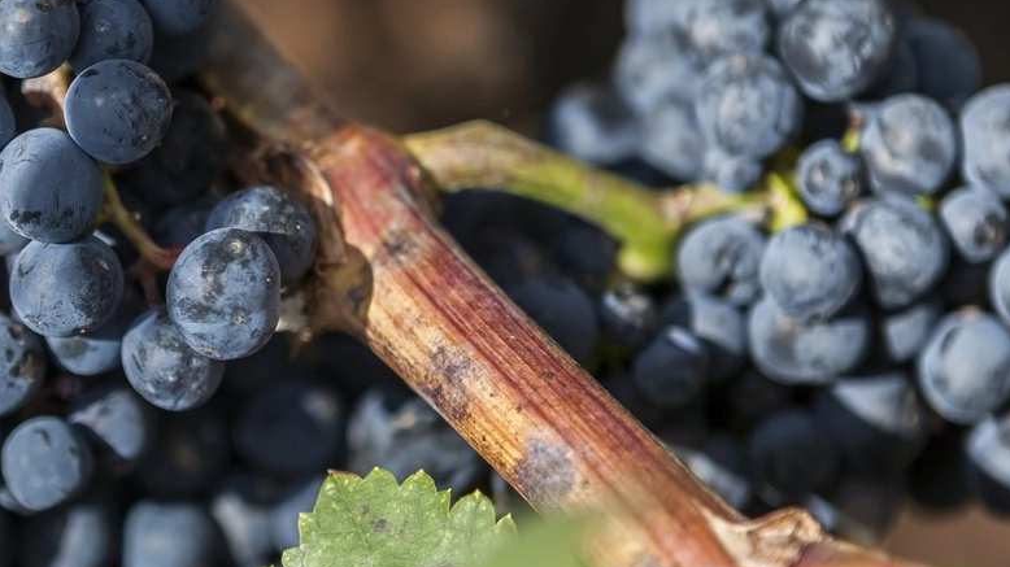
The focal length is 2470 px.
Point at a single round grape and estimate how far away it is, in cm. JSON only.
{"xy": [225, 293], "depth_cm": 24.4}
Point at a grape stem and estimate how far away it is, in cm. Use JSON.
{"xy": [574, 190], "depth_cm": 28.1}
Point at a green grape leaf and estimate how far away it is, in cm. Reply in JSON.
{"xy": [377, 552], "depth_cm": 24.7}
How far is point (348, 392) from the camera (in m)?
0.29
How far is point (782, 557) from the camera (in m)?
0.23
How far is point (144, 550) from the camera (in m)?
0.28
